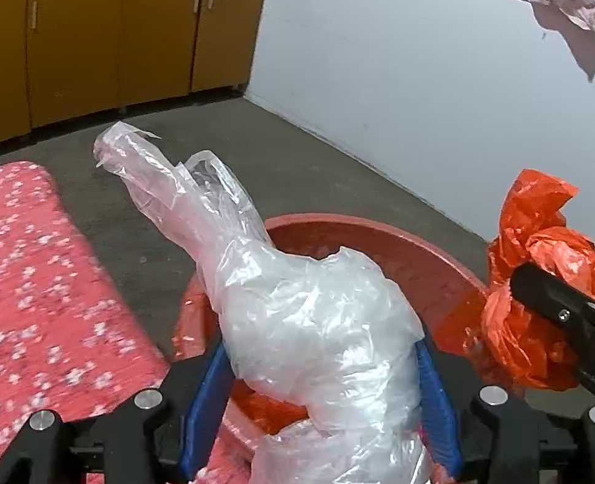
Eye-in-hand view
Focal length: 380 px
Need depth of the point at (492, 47) from the camera. In cm, please. Tell me briefly.
Answer: Maybe 101.6 centimeters.
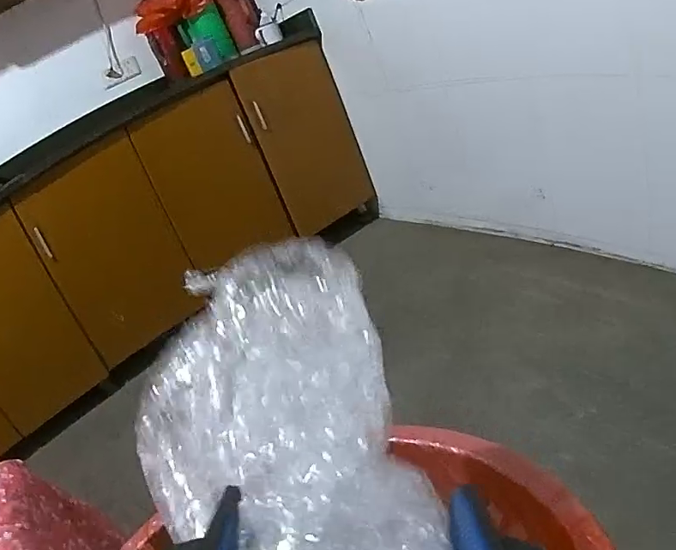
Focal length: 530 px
Need depth of the point at (370, 181) from the camera. In cm, please. Tell me briefly.
Answer: Maybe 198.3 centimeters.
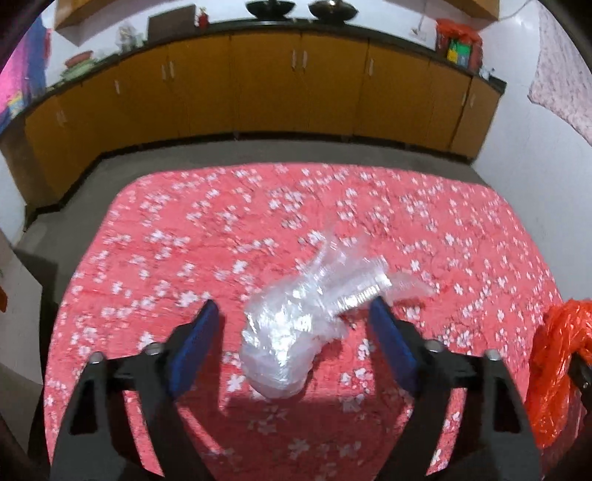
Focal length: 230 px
Need depth of the point at (281, 169) from the camera. In cm, please. Tell me briefly.
Answer: Maybe 23.2 centimeters.
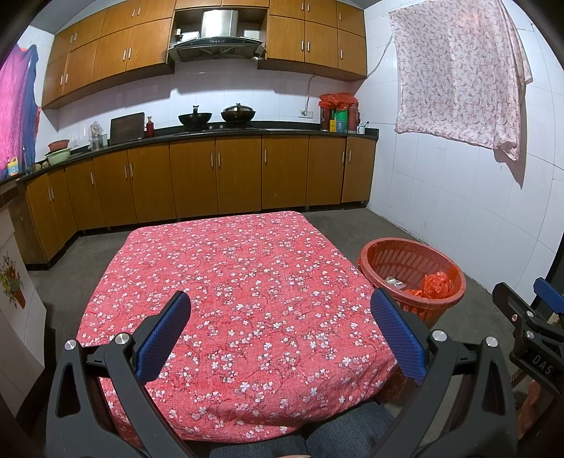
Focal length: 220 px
Need depth of the point at (243, 325) from the camera. In cm, please. Tell me briefly.
Answer: Maybe 28.8 centimeters.
